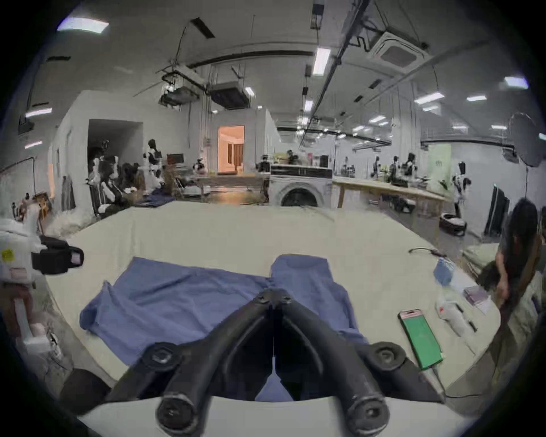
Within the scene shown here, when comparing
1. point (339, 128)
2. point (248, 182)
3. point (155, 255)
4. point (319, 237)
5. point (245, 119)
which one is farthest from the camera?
point (339, 128)

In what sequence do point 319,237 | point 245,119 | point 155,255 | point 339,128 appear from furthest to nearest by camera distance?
point 339,128, point 245,119, point 319,237, point 155,255

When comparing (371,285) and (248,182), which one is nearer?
(371,285)

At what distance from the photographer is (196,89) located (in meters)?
4.216

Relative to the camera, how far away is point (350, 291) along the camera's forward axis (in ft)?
1.160

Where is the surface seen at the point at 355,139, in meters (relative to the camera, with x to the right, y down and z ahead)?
(4.108, -3.923, 6.767)

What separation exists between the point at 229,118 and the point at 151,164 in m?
3.881

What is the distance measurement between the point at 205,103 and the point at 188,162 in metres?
2.458

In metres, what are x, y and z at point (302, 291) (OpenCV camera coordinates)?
(0.065, 0.163, 0.337)

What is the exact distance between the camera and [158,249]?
1.607ft

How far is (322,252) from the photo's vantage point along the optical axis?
21.06 inches

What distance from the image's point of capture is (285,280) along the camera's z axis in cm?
37.2

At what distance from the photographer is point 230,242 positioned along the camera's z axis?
0.586m

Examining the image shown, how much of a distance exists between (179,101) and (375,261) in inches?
268.19

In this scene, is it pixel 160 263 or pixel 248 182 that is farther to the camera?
pixel 248 182

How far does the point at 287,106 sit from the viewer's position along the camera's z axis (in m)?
6.658

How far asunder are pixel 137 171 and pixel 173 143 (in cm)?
200.1

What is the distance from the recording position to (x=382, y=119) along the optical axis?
17.035ft

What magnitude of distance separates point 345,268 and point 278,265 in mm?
206

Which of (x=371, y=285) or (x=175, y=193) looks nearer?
(x=371, y=285)

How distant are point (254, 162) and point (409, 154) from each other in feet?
17.431

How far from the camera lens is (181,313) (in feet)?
0.862

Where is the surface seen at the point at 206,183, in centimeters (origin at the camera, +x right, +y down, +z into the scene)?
(-73.4, -38.9, 167.5)
